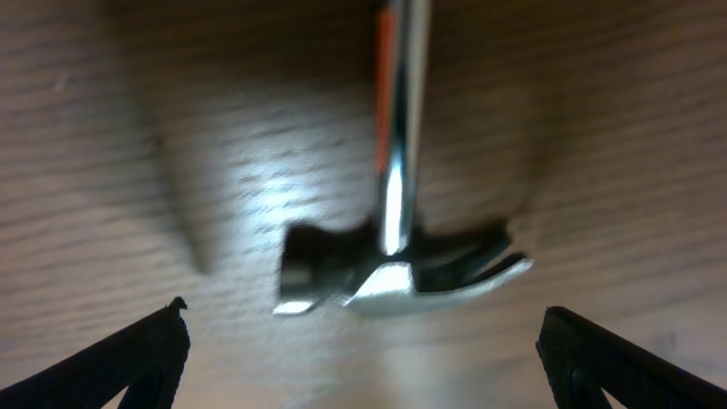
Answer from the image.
Prompt: does the camera sit more than 4.3 cm from the spot at (x=608, y=100)
Response: Yep

Prompt: Estimate the distance that separates the spot at (x=723, y=298) and the spot at (x=106, y=272). Give it in cm. Just the number.
Response: 20.8

Prompt: How far is the spot at (x=348, y=128) from me, looking through this camera, in cm? Just the number.
Response: 8.9

Prompt: Could you work out the distance between the spot at (x=584, y=345) and the spot at (x=348, y=128), in cm? Just the number.
Response: 7.0

Prompt: Looking at this photo, what's the depth of the spot at (x=298, y=131), in cm? Just the number.
Response: 8.8

Prompt: Which of these is closer to the viewer: the spot at (x=106, y=272) or the spot at (x=584, y=345)?
Response: spot at (x=584, y=345)

Prompt: Tell me whether the spot at (x=151, y=391) is closer to the camera than the spot at (x=723, y=298).
Response: Yep

